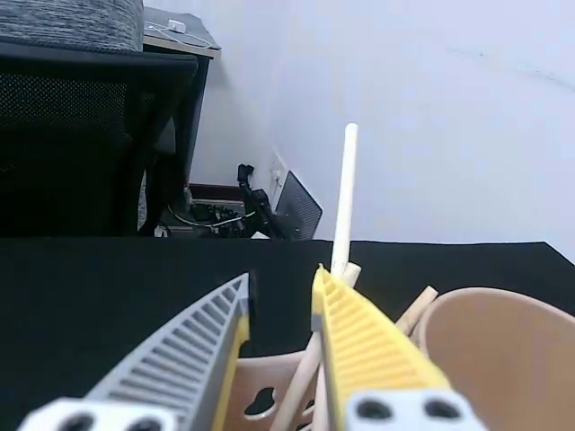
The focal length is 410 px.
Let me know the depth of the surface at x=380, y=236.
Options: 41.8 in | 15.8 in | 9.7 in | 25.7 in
41.8 in
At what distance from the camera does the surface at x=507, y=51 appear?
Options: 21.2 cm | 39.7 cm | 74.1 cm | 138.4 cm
74.1 cm
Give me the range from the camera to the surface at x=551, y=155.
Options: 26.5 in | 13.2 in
26.5 in
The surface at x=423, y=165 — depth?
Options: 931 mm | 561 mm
931 mm
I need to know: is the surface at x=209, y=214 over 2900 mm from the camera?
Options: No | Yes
No
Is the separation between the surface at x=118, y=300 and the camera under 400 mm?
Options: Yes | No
Yes
